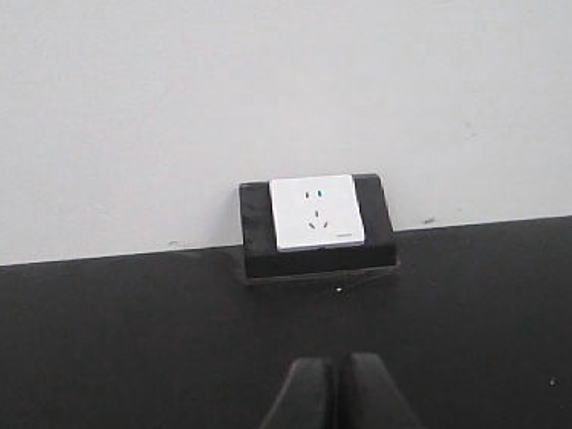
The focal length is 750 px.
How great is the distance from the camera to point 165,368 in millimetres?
567

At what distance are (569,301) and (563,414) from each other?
165 millimetres

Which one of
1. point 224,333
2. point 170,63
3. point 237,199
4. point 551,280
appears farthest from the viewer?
point 237,199

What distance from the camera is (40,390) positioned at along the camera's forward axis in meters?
0.550

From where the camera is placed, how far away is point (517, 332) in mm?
585

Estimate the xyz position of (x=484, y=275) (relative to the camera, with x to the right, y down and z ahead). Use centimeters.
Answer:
(18.4, 5.7, 68.4)

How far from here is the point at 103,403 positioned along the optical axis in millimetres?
529

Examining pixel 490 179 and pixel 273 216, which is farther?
pixel 490 179

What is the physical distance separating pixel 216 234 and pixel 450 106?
27.5 cm

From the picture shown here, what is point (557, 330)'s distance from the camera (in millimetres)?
584

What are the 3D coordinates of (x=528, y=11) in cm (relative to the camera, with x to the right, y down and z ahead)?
(23.9, -20.1, 72.5)

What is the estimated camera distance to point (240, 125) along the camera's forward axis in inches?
29.19

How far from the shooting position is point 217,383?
543mm

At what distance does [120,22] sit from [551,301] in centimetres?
45.8

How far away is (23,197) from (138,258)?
4.85 inches

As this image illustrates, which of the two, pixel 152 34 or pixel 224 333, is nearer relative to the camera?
pixel 224 333

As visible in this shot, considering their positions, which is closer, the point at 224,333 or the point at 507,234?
the point at 224,333

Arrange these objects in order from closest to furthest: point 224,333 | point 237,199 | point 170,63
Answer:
point 224,333, point 170,63, point 237,199

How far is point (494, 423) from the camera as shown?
47.8cm

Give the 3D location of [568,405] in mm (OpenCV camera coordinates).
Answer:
(190, 129, 492)

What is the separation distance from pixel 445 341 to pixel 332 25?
1.055 feet

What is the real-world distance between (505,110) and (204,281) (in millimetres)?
354

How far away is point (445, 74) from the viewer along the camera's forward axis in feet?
2.433
